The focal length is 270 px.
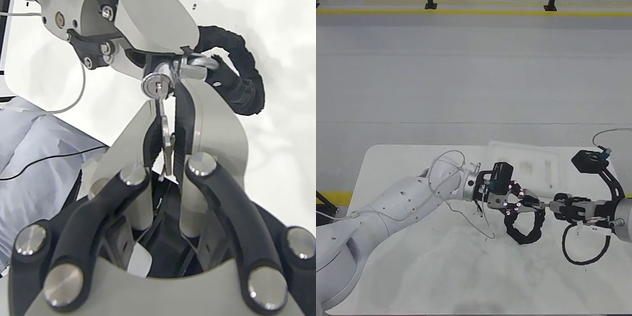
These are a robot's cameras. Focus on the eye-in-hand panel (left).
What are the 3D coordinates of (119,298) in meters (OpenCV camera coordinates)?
(-0.008, 0.029, 0.064)

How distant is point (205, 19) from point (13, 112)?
663 millimetres

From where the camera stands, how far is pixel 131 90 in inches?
19.41

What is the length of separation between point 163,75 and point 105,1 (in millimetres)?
58

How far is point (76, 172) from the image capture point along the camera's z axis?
2.737 feet

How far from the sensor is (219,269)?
0.068m

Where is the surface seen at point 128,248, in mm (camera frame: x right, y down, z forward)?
(-10, 28, 92)

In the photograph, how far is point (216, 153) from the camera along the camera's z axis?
0.096 metres

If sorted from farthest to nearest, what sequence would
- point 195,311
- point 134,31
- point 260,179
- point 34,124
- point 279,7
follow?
point 34,124, point 260,179, point 279,7, point 134,31, point 195,311

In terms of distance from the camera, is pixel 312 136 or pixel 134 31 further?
pixel 312 136

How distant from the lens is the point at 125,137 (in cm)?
10.6

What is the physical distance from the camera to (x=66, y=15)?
0.178 metres

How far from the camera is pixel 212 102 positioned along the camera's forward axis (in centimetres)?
10.7

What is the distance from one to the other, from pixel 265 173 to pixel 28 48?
57.1 cm

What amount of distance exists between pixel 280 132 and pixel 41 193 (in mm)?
680

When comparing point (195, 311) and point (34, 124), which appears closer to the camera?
point (195, 311)

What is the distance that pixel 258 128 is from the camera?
39.5 centimetres

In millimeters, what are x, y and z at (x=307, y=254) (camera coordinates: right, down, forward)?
(37, 24, 70)

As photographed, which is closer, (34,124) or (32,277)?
(32,277)

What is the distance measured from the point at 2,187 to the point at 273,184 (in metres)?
0.760

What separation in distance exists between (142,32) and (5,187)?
33.04 inches

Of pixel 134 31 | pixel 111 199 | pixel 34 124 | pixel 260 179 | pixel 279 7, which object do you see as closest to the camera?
pixel 111 199

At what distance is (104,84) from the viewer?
0.520m
